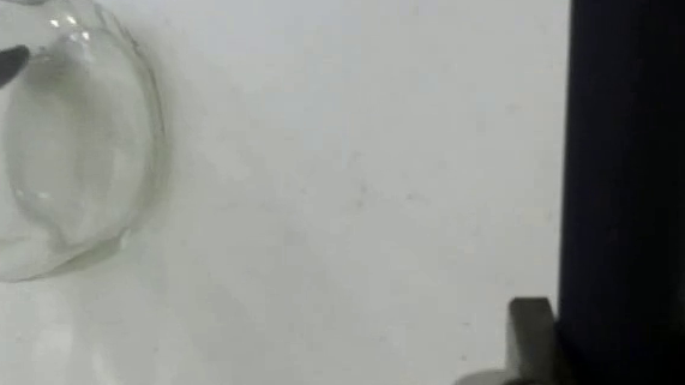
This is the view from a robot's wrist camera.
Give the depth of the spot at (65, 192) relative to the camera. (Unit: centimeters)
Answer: 29.6 cm.
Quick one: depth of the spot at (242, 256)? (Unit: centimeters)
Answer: 26.0 cm.
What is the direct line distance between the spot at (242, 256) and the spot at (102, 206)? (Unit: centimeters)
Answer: 5.5 cm.
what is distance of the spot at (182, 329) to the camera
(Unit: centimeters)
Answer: 27.4 cm.
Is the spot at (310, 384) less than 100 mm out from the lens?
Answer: No.
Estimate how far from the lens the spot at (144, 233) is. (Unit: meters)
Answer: 0.283 m.
